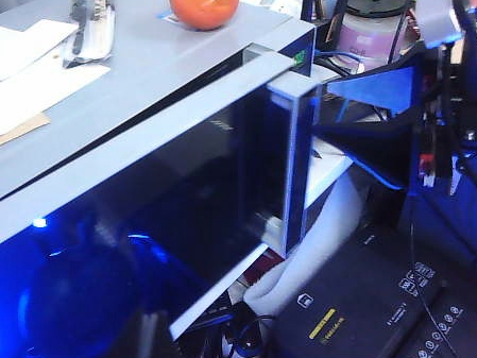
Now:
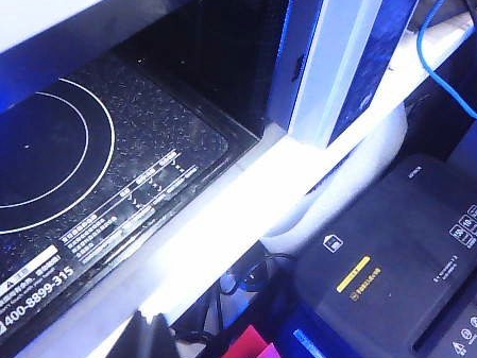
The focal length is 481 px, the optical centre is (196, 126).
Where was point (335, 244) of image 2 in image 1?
[307, 301]
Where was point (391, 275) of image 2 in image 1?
[353, 322]
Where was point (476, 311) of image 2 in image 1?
[423, 346]
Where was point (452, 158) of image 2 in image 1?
[400, 228]
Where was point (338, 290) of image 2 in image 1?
[310, 337]
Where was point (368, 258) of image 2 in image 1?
[333, 310]
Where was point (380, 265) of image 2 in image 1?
[344, 314]
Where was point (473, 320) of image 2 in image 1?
[420, 353]
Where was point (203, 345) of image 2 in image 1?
out of view
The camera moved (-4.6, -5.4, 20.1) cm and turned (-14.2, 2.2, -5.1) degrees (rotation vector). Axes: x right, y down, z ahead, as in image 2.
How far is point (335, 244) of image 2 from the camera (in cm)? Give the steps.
In image 1: (307, 301)
Lens distortion: small
Without the rotation = (307, 301) rotated by (14.2, -2.2, 5.1) degrees = (272, 182)
Disparity in x = 272 - 335 = -63 px
Pixels from centre = 272 - 196 = 76 px
Depth = (focal length * move right - pixels from centre * move ahead) / disparity = (481 * (-4.6) - 76 * 20.1) / (-63) = (-2212.6 - 1527.6) / (-63) = -3740.2 / (-63) = 59.4 cm
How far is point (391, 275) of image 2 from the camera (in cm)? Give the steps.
In image 1: (353, 322)
Lens distortion: small
Without the rotation = (353, 322) rotated by (14.2, -2.2, 5.1) degrees = (311, 203)
Disparity in x = 311 - 391 = -80 px
Pixels from centre = 311 - 196 = 115 px
Depth = (focal length * move right - pixels from centre * move ahead) / disparity = (481 * (-4.6) - 115 * 20.1) / (-80) = (-2212.6 - 2311.5) / (-80) = -4524.1 / (-80) = 56.6 cm
